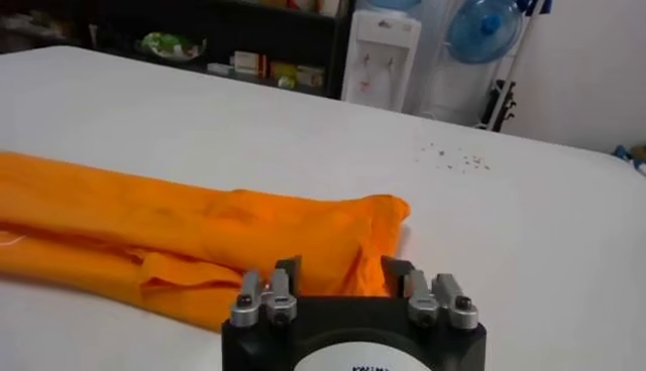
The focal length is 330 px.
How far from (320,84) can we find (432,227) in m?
1.624

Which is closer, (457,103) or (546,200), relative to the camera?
(546,200)

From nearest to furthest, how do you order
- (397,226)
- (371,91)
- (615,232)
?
(397,226) < (615,232) < (371,91)

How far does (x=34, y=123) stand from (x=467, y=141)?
65.8 centimetres

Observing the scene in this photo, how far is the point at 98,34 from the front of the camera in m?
1.925

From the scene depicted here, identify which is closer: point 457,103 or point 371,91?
point 371,91

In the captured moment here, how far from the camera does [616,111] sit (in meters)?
1.725

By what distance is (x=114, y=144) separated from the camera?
42.6 centimetres

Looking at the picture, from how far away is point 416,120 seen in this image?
636 mm

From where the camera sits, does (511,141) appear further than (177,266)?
Yes

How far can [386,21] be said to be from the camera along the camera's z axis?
1.397 m

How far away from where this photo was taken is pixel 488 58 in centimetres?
138.9

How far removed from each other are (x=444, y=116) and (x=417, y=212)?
1708mm

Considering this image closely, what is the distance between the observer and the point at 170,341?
22.4cm

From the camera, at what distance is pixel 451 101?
188.2 centimetres

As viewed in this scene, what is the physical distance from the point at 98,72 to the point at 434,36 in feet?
5.201

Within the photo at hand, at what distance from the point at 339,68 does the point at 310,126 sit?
139.1cm

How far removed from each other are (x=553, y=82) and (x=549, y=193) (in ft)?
5.338

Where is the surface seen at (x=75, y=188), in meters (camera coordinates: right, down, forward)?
(-0.255, 0.001, 0.331)

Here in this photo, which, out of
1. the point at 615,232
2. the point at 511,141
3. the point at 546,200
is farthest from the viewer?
the point at 511,141

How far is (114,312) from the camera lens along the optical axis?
0.236m

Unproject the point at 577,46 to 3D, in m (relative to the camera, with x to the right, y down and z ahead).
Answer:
(1.237, -0.690, 1.615)

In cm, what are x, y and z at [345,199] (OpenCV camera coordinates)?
(2.2, 1.4, 38.7)
